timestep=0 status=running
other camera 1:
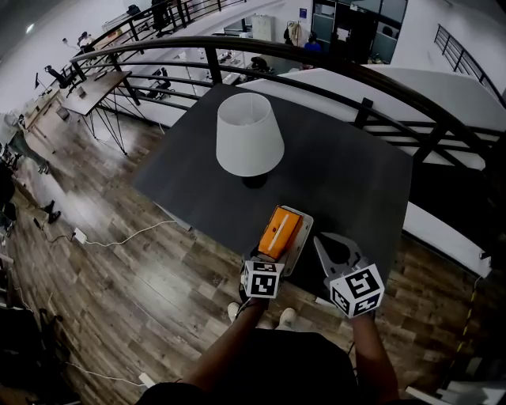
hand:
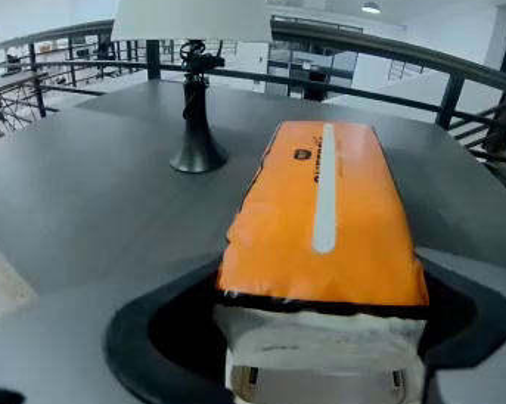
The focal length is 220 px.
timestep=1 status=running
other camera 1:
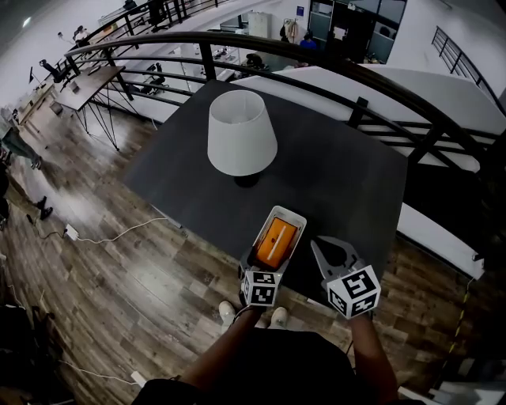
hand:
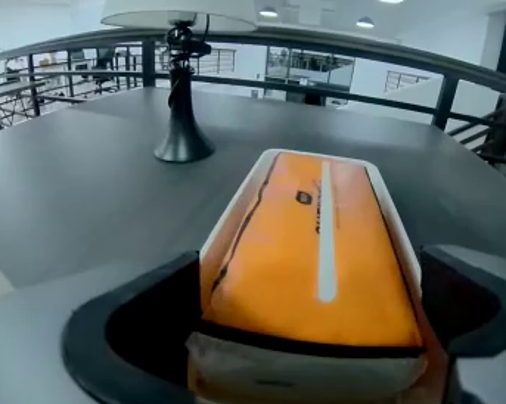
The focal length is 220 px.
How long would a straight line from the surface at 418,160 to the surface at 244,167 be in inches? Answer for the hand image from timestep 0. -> 15.1 in
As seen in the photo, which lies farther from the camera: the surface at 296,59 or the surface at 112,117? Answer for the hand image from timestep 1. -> The surface at 296,59
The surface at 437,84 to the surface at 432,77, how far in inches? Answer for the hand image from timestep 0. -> 3.5 in
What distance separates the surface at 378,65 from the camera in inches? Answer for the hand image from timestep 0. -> 189.8 in
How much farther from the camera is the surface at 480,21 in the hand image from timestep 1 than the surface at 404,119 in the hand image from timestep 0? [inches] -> 29.1 in
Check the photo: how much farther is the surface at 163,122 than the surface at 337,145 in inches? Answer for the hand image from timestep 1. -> 3.1 in
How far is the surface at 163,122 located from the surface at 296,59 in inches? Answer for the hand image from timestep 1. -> 283.4 in
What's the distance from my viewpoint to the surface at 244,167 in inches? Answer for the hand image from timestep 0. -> 14.8 in
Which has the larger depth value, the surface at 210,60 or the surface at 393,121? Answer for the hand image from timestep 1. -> The surface at 210,60
